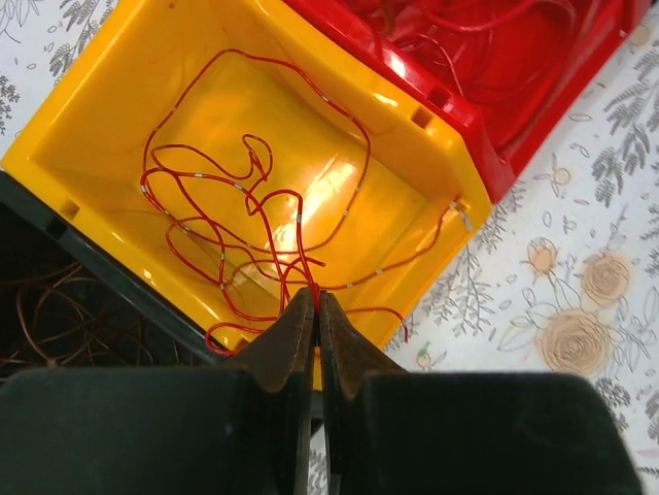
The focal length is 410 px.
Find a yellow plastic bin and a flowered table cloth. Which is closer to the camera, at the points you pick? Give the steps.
Yellow plastic bin: at (76, 155), depth ≈ 17.7 cm
Flowered table cloth: at (552, 289), depth ≈ 23.2 cm
Compare the depths: 17.7 < 23.2
Closer to the camera: yellow plastic bin
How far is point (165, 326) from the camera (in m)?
0.16
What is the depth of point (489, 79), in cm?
22.4
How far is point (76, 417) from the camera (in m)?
0.03
